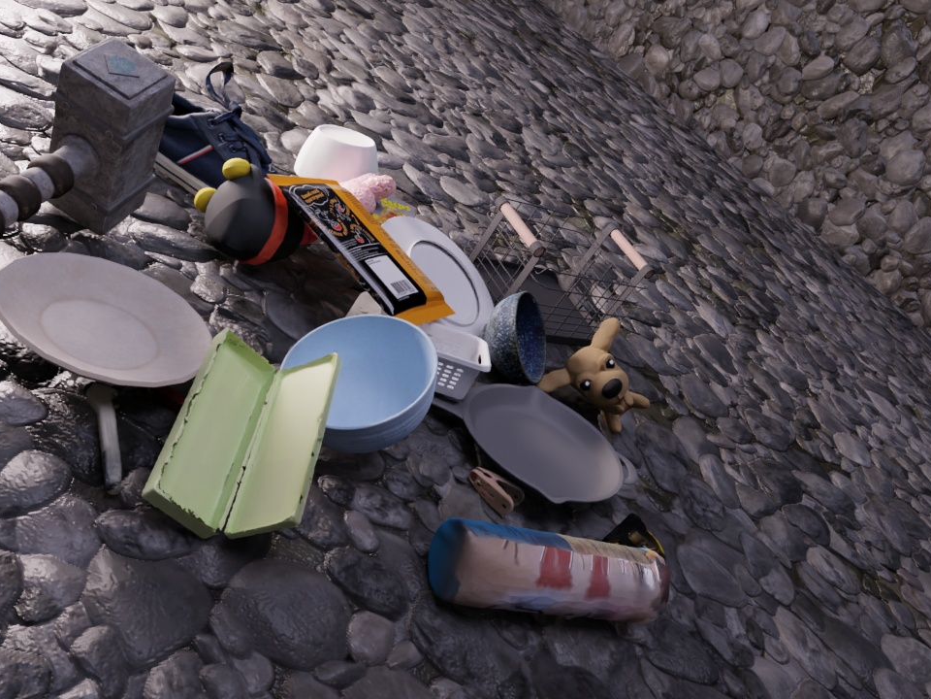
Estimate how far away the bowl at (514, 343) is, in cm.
109.3
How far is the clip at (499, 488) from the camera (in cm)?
90.6
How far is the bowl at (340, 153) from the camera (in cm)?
121.5
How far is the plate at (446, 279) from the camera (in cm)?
110.5
